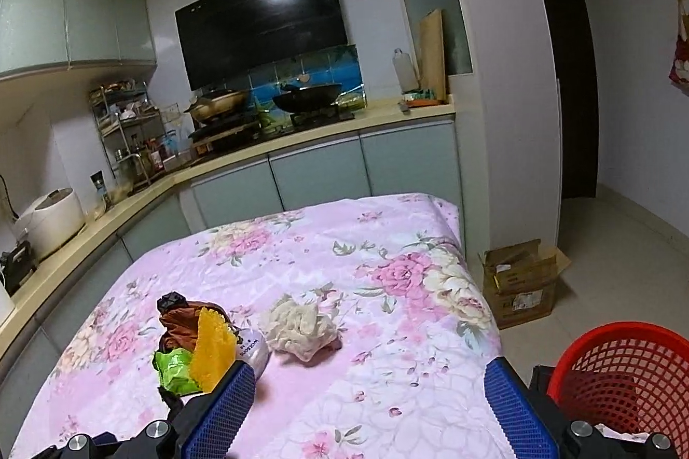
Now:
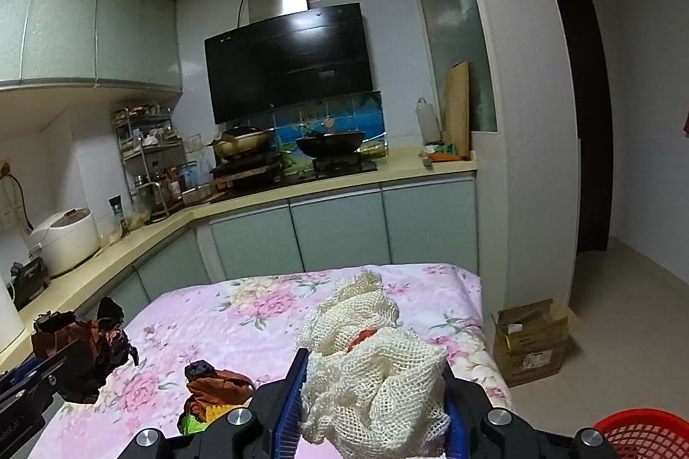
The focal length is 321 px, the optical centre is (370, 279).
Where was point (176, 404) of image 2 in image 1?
[154, 345]
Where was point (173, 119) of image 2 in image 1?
[149, 91]
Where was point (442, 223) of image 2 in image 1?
[423, 167]
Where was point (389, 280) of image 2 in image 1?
[363, 210]
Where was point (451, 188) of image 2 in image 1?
[430, 132]
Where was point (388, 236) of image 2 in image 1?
[370, 183]
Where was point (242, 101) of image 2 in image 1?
[216, 67]
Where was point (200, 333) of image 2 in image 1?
[179, 279]
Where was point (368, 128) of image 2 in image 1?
[344, 81]
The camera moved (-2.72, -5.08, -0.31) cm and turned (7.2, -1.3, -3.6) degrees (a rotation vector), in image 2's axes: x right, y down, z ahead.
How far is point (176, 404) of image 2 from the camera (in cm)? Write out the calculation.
Same point in image 1: (154, 345)
Lens distortion: too large to triangulate
Depth by eye ≈ 33.4 cm
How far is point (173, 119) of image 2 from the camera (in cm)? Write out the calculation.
Same point in image 1: (149, 91)
Lens distortion: too large to triangulate
Depth by eye ≈ 141.9 cm
